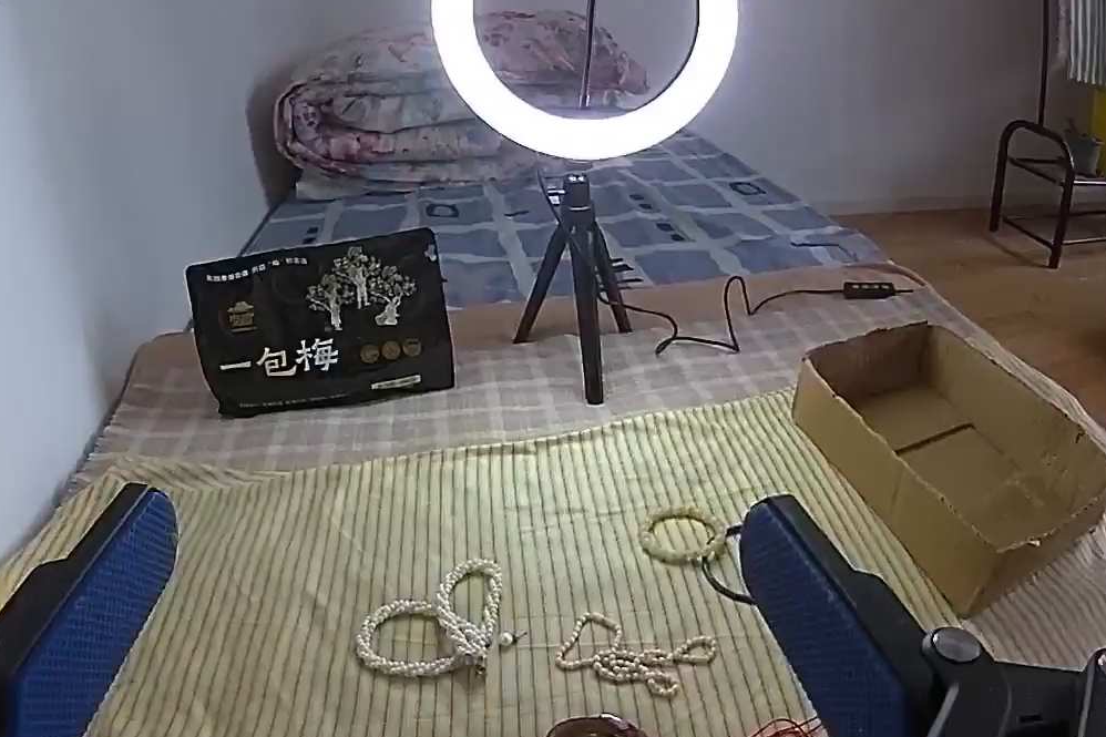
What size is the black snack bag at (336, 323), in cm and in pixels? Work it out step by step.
Physical span ≈ 23.7 cm
Endpoints: (196, 344), (445, 307)
Apparent span = √((445 − 196)² + (344 − 307)²) = 252 px
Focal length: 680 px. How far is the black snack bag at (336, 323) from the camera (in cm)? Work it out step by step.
Distance = focal length × physical span ÷ apparent span = 680 × 23.7 ÷ 252 = 64.0 cm
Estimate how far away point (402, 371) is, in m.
0.638
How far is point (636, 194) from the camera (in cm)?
122.1
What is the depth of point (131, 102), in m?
0.750
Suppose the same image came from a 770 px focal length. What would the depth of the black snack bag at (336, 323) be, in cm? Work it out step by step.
Distance = focal length × physical span ÷ apparent span = 770 × 23.7 ÷ 252 = 72.4 cm
